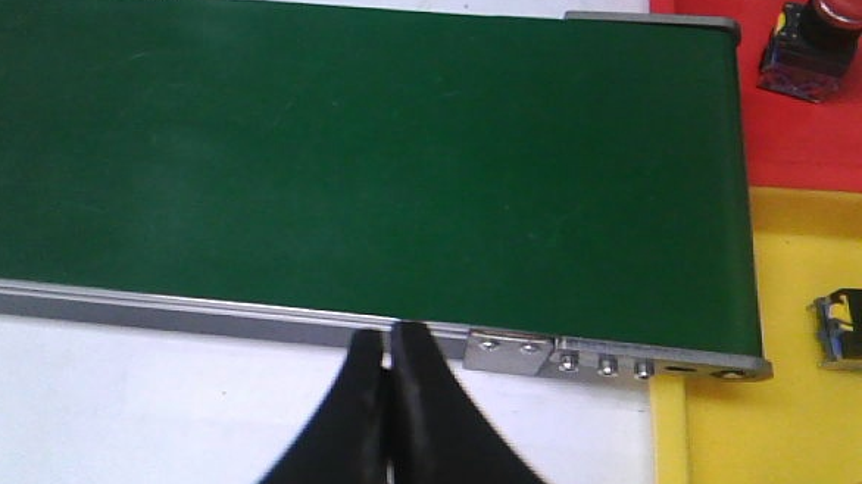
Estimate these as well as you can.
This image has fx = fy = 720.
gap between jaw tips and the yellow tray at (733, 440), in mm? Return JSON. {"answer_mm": 267}
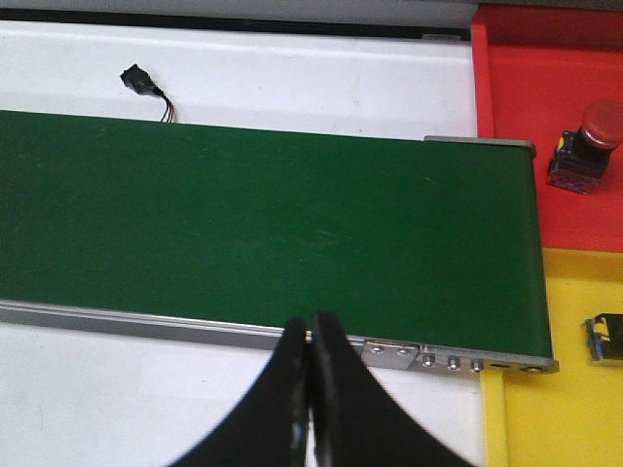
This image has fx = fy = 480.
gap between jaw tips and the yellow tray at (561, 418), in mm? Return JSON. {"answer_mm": 285}
